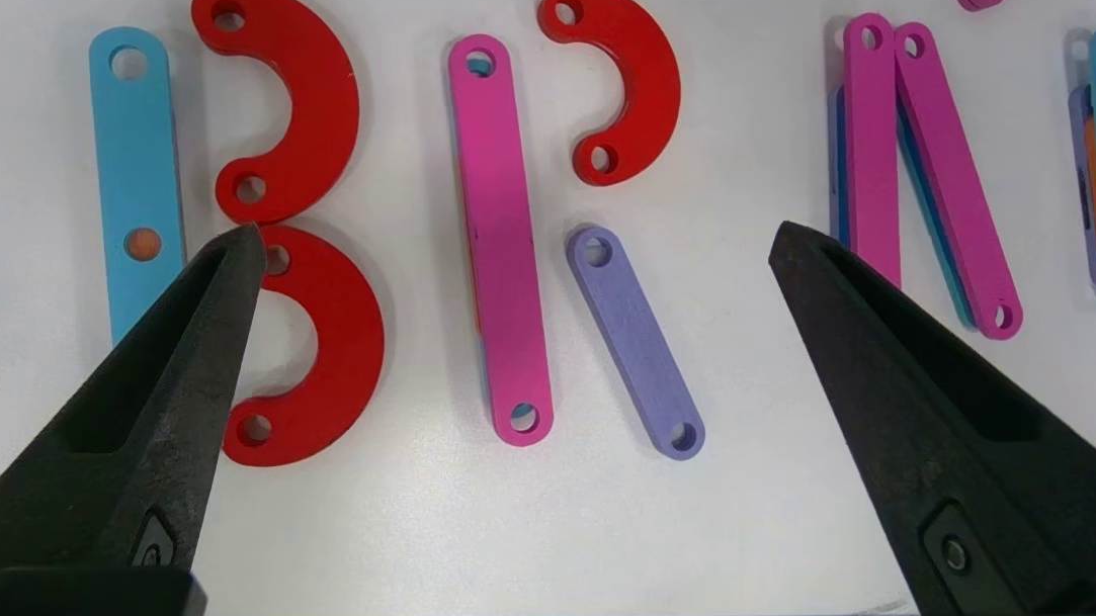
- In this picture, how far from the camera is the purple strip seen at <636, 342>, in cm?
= 22.2
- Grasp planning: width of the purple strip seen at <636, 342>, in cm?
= 2.0
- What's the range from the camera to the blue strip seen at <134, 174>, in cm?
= 18.0
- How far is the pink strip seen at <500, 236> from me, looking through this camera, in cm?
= 21.0
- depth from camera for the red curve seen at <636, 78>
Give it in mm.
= 223
